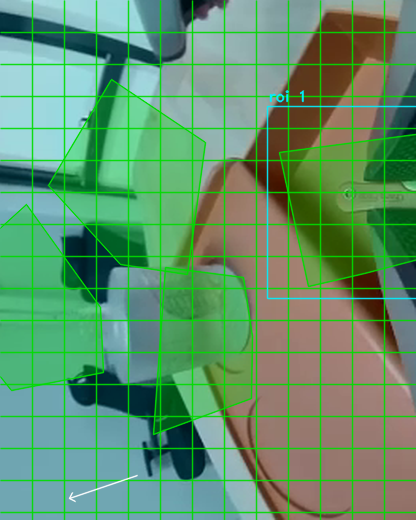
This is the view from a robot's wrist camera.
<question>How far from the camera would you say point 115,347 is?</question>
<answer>12.5 cm.</answer>
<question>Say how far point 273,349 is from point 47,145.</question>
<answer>169.3 cm.</answer>
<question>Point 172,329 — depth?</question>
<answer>12.2 cm.</answer>
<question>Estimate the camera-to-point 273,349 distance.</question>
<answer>12.9 cm.</answer>
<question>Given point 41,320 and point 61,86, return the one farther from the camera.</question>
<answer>Point 41,320.</answer>
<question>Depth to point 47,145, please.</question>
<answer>126.0 cm.</answer>
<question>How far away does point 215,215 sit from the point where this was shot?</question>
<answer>17.8 cm.</answer>
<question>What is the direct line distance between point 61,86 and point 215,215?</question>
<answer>148.7 cm.</answer>
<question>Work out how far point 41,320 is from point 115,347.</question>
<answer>187.9 cm.</answer>
